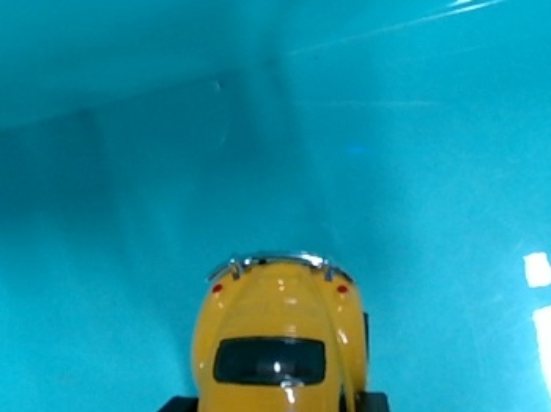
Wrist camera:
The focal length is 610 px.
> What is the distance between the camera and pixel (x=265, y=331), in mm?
148 mm
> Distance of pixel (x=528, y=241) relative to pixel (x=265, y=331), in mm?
86 mm
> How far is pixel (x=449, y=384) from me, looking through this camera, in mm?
187 mm
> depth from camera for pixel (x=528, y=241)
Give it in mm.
177 mm
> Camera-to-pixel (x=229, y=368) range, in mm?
145 mm
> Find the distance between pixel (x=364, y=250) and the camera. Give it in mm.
186 mm
